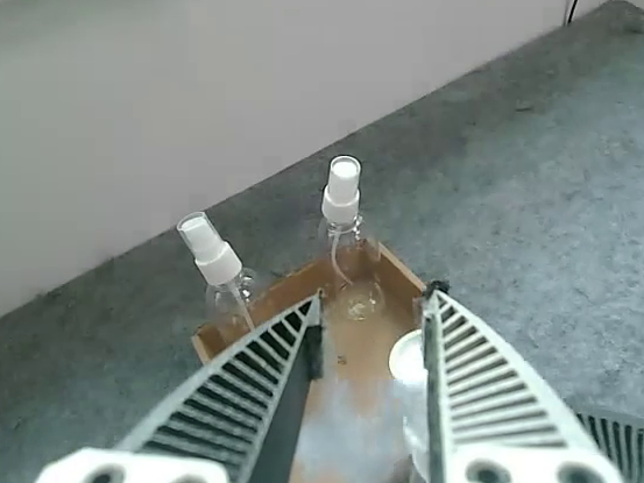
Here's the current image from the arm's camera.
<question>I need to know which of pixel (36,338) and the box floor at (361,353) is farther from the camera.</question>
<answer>Pixel (36,338).</answer>
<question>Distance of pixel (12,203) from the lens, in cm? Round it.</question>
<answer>Roughly 42 centimeters.</answer>
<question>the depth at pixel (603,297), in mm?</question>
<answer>Roughly 377 millimeters.</answer>
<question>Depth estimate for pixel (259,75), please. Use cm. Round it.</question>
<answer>Roughly 47 centimeters.</answer>
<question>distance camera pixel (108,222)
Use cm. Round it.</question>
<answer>Roughly 48 centimeters.</answer>
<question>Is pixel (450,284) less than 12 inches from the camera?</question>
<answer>No.</answer>
